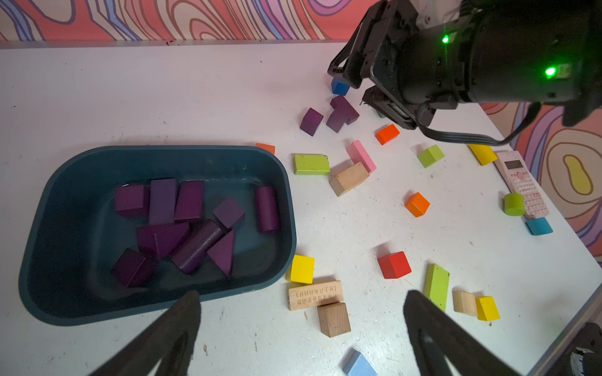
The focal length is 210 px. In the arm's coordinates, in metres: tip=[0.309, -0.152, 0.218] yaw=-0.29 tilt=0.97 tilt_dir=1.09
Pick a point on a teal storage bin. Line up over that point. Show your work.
Teal storage bin: at (80, 235)
Where the gripper would land: (259, 301)
Gap right in the picture ≈ -0.204 m
Gap up in the picture ≈ 0.061 m
Picture right, in the arm's axes = (cos(yaw), sin(yaw)) = (cos(-0.29), sin(-0.29)) = (0.958, -0.286)
Picture up, in the arm's axes = (-sin(yaw), cos(yaw)) = (0.286, 0.958)
Move = gap right × picture right + gap up × picture up = -0.204 × (0.958, -0.286) + 0.061 × (0.286, 0.958) = (-0.178, 0.117) m
New position = tip + move = (0.309, -0.152) + (-0.178, 0.117) = (0.131, -0.035) m
Distance to move = √((-0.178)² + 0.117²) = 0.213 m
Lined up to begin with (within 0.02 m)? 0.213 ≥ 0.02, so no
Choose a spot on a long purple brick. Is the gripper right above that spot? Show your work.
Long purple brick: at (187, 259)
Where the gripper would land: (259, 301)
Gap right in the picture ≈ -0.088 m
Gap up in the picture ≈ 0.040 m
Picture right, in the arm's axes = (cos(yaw), sin(yaw)) = (cos(-0.29), sin(-0.29)) = (0.958, -0.286)
Picture up, in the arm's axes = (-sin(yaw), cos(yaw)) = (0.286, 0.958)
Move = gap right × picture right + gap up × picture up = -0.088 × (0.958, -0.286) + 0.040 × (0.286, 0.958) = (-0.073, 0.063) m
New position = tip + move = (0.309, -0.152) + (-0.073, 0.063) = (0.236, -0.089) m
Distance to move = √((-0.073)² + 0.063²) = 0.096 m
Lined up (within 0.02 m)? 0.096 ≥ 0.02, so no
